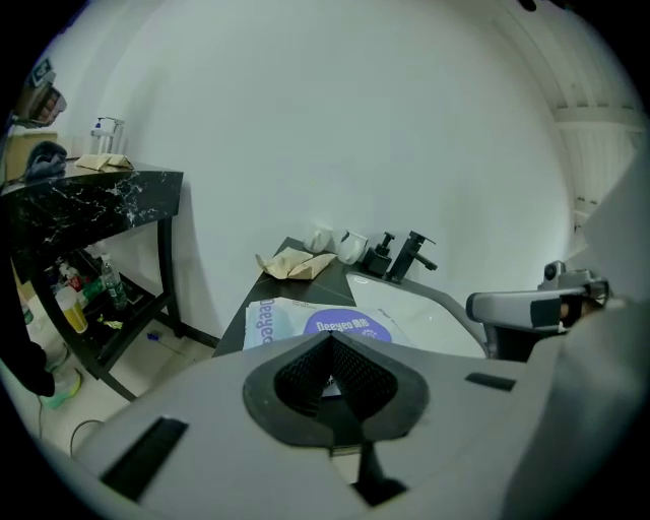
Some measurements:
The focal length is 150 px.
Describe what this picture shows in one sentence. A wide-angle view past a grey gripper shows a washbasin counter with a soft plastic packet, two white cups and black dispensers, with a dark marble-look table to the left against a white wall.
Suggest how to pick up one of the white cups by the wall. Grip it gently by the sides
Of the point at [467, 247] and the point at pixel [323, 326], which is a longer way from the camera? point at [467, 247]
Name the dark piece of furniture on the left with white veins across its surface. A black marble-look table
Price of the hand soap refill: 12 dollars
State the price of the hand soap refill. The hand soap refill costs 12 dollars.
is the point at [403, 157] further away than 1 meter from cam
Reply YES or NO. NO
